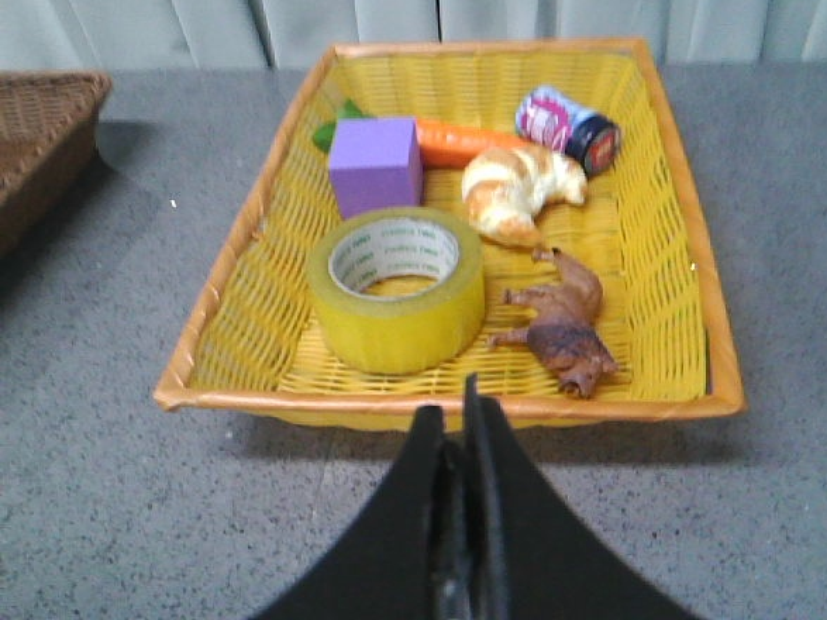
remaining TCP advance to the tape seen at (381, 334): 26.0 centimeters
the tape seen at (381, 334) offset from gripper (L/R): 4.2 centimeters left
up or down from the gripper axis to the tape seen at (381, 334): down
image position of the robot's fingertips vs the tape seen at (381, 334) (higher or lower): lower
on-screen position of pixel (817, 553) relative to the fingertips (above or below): below
